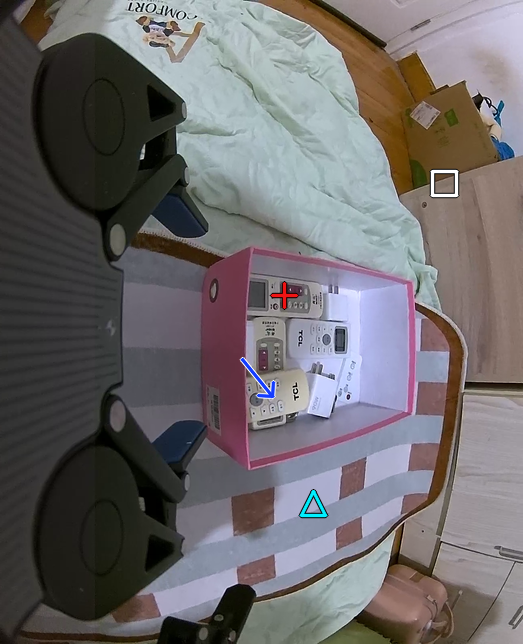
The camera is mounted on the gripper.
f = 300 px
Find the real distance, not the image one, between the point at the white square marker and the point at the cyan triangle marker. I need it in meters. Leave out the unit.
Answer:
0.687
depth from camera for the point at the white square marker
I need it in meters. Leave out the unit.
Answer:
0.532
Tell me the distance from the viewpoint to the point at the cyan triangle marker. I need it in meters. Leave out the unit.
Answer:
0.425
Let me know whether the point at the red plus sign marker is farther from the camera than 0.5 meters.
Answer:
no
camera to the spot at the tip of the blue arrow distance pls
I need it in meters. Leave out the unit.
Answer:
0.350
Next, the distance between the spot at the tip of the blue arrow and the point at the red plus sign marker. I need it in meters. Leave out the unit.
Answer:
0.131
